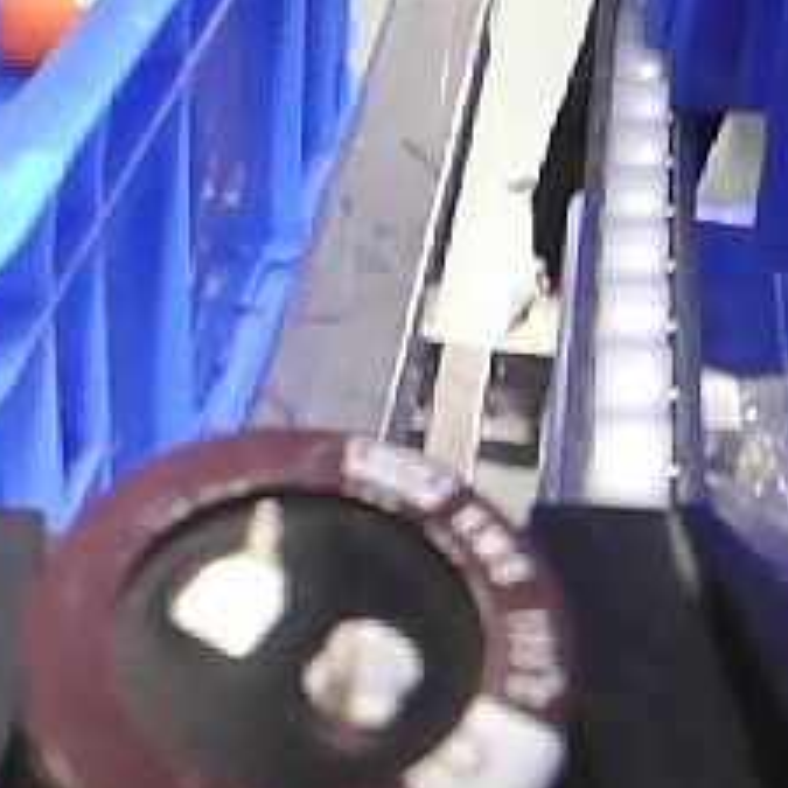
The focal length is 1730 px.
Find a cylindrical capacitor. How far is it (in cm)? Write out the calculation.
Pixel: (295, 709)
Edge pixels: (29, 744), (562, 744)
Size in pixels = 562 - 29 = 533 px
True size ~ 2.5 cm
Distance = focal length * true size / size in pixels = 1730 * 2.5 / 533 = 8.1 cm
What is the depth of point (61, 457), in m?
0.310
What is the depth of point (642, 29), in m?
0.713
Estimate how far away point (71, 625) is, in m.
0.087
